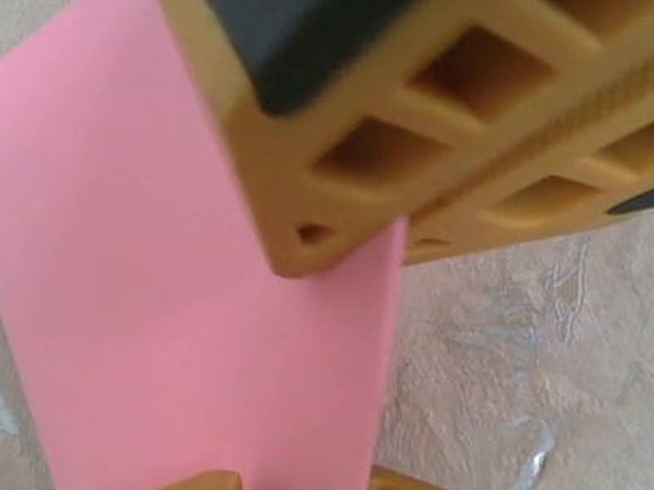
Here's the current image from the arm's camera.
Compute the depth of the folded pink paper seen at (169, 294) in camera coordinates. The folded pink paper seen at (169, 294) lies at roughly 11.7cm from the camera.
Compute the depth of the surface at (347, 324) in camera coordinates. The surface at (347, 324) lies at roughly 7.7cm from the camera.
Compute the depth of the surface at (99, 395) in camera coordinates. The surface at (99, 395) lies at roughly 12.0cm from the camera.
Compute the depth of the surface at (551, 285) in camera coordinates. The surface at (551, 285) lies at roughly 12.8cm from the camera.
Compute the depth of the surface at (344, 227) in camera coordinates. The surface at (344, 227) lies at roughly 6.3cm from the camera.
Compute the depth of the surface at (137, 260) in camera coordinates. The surface at (137, 260) lies at roughly 12.2cm from the camera.
